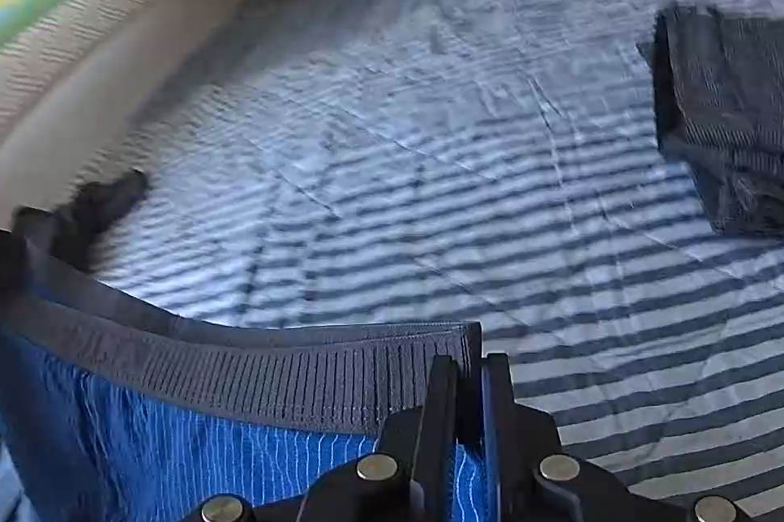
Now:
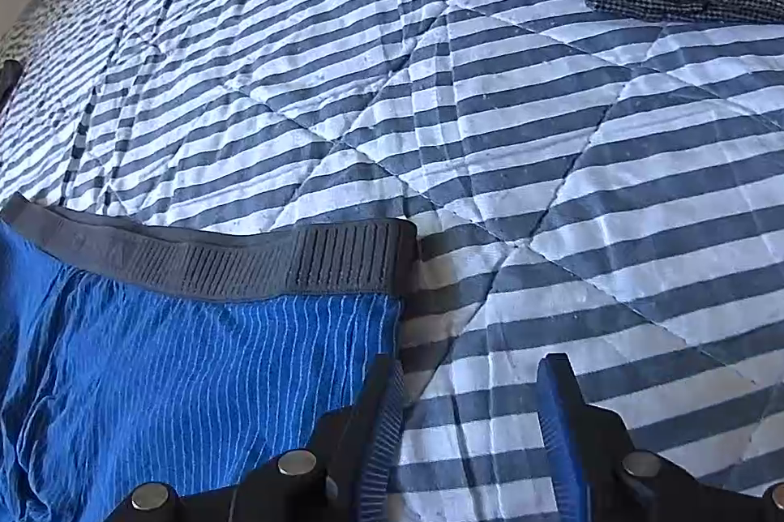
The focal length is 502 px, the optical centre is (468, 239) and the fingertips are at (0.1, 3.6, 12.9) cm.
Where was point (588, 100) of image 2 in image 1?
[718, 304]
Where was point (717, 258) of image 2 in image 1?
out of view
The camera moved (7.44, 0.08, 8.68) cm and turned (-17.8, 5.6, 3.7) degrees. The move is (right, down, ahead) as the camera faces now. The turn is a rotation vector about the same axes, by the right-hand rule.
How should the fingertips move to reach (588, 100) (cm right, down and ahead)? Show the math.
Match in image 1: (718, 304)
Lens distortion: too large to triangulate
Depth by eye ≈ 20.3 cm
Right of the camera ≈ 5.1 cm
Down from the camera ≈ -5.9 cm
Offset = (right, down, depth) - fingertips = (5.1, -5.9, 20.3) - (0.1, 3.6, 12.9) = (5.0, -9.5, 7.4) cm
Between the fingers? no
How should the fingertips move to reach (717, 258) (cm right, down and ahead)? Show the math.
Match in image 1: out of view, so can't triangulate
Depth by eye ≈ 16.1 cm
Right of the camera ≈ 8.8 cm
Down from the camera ≈ 0.7 cm
Offset = (right, down, depth) - fingertips = (8.8, 0.7, 16.1) - (0.1, 3.6, 12.9) = (8.7, -2.9, 3.2) cm
Between the fingers? no
